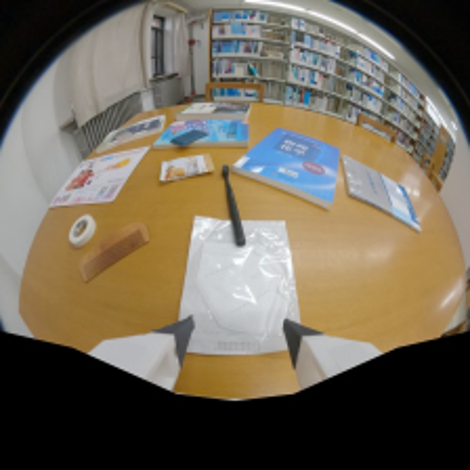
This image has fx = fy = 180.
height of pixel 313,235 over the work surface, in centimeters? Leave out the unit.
0
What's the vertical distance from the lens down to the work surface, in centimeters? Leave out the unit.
22
